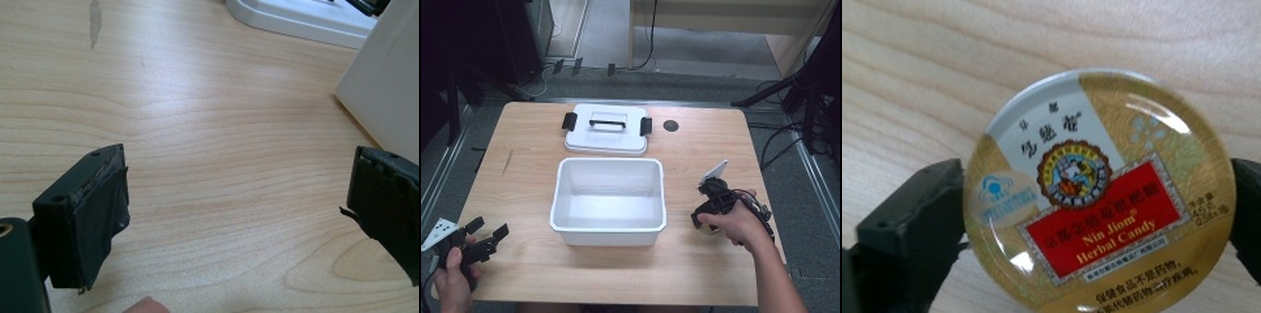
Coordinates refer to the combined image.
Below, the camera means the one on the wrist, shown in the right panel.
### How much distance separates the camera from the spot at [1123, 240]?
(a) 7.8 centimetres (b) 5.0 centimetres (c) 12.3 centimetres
a

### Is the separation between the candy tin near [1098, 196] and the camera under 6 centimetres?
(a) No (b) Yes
a

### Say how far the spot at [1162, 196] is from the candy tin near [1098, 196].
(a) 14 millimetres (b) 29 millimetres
a

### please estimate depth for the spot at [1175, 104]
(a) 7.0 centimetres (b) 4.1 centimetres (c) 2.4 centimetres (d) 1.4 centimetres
a

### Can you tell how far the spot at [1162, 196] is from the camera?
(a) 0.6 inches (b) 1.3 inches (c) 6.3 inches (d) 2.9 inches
d

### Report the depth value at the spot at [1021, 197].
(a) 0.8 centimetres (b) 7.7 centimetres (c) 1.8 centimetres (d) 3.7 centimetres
b

